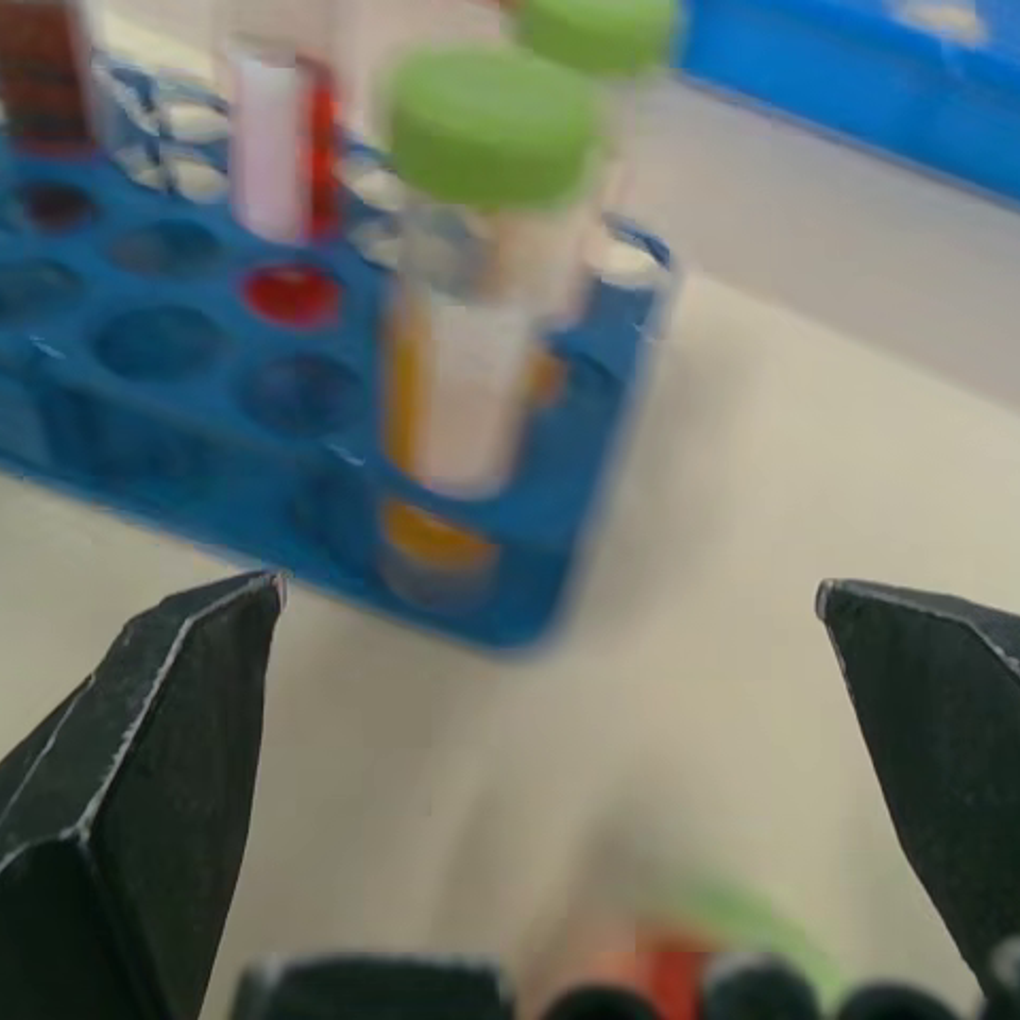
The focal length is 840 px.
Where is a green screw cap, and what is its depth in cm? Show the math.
Pixel: (491, 128)
Edge pixels: (389, 128), (598, 128)
Apparent size = 598 - 389 = 209 px
Physical size ~ 3.2 cm
Distance from the camera = focal length * physical size / apparent size = 840 * 3.2 / 209 = 12.9 cm
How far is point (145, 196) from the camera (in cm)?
22.5
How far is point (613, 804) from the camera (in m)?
0.182
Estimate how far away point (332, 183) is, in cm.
21.6
